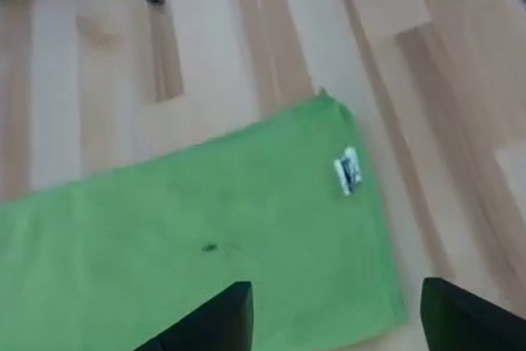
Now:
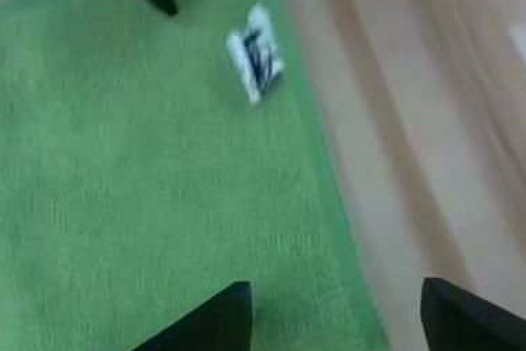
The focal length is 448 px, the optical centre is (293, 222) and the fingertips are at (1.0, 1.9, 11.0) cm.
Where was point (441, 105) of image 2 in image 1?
[450, 194]
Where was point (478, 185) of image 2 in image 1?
[468, 238]
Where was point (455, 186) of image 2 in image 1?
[454, 238]
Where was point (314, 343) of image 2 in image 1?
[367, 314]
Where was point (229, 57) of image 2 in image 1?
[334, 171]
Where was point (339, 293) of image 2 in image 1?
[383, 290]
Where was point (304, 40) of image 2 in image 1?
[374, 164]
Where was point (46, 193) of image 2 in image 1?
[243, 237]
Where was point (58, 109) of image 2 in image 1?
[248, 195]
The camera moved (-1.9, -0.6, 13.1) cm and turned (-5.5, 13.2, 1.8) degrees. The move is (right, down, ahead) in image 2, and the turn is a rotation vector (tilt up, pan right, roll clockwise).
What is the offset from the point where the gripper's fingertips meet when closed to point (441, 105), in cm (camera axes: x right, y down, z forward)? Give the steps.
Same point in image 1: (450, 194)
Lens distortion: small
With the camera's turn undone = (450, 194) rotated by (5.5, -13.2, -1.8) degrees = (340, 150)
Parallax in x = 340 − 441 = -101 px
Pixels from centre = 340 − 293 = 47 px
Depth = (focal length × move right − pixels from centre × move ahead) ÷ parallax = (448 × (-1.9) − 47 × 13.1) ÷ (-101) = (-851.2 − 615.7) ÷ (-101) = -1466.9 ÷ (-101) = 14.5 cm
Right of the camera = (x − centre x) × depth ÷ focal length = (441 − 293) × 14.5 ÷ 448 = 4.8 cm
Down from the camera = (y − centre y) × depth ÷ focal length = (105 − 222) × 14.5 ÷ 448 = -3.8 cm
From the fingertips = (right, down, depth) − fingertips = (4.8, -3.8, 14.5) − (1.0, 1.9, 11.0) = (3.8, -5.7, 3.5) cm
Between the fingers? no
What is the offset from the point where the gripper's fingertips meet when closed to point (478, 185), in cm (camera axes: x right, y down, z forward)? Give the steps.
Same point in image 1: (468, 238)
Lens distortion: small
With the camera's turn undone = (468, 238) rotated by (5.5, -13.2, -1.8) degrees = (357, 191)
Parallax in x = 357 − 478 = -121 px
Pixels from centre = 357 − 293 = 64 px
Depth = (focal length × move right − pixels from centre × move ahead) ÷ parallax = (448 × (-1.9) − 64 × 13.1) ÷ (-121) = (-851.2 − 838.4) ÷ (-121) = -1689.6 ÷ (-121) = 14.0 cm
Right of the camera = (x − centre x) × depth ÷ focal length = (478 − 293) × 14.0 ÷ 448 = 5.8 cm
Down from the camera = (y − centre y) × depth ÷ focal length = (185 − 222) × 14.0 ÷ 448 = -1.2 cm
From the fingertips = (right, down, depth) − fingertips = (5.8, -1.2, 14.0) − (1.0, 1.9, 11.0) = (4.8, -3.1, 3.0) cm
Between the fingers? no
